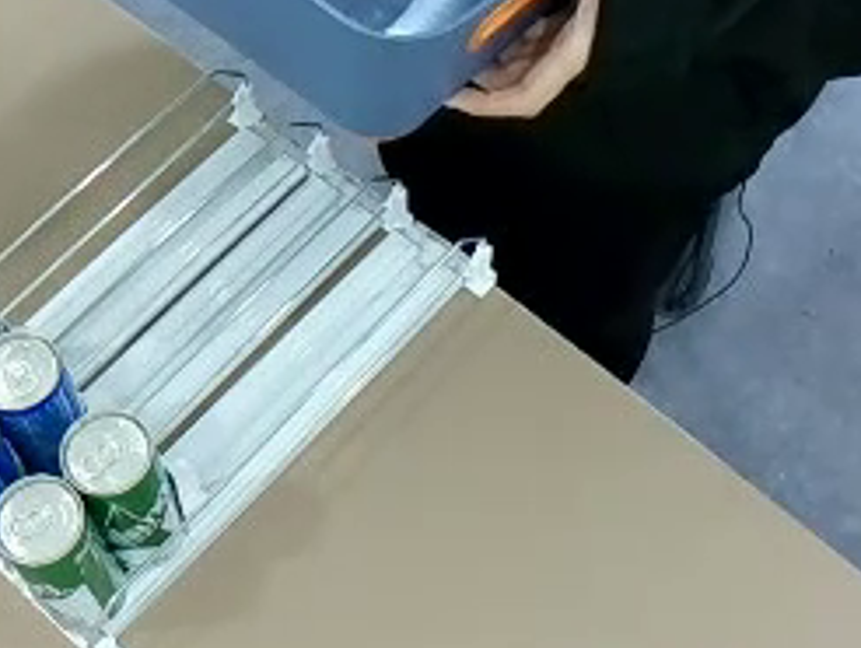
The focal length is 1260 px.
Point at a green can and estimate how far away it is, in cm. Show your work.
Pixel: (113, 464)
Edges: (86, 501), (164, 462)
Size in the image = √((164 − 86)² + (501 − 462)²) = 87 px
Real size ≈ 4.8 cm
Distance = focal length × real size / size in the image = 1260 × 4.8 / 87 = 69.5 cm
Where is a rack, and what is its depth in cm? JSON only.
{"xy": [222, 285], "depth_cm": 88.5}
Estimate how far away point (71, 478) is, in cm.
67.2
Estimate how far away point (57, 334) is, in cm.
87.2
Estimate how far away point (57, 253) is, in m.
0.91
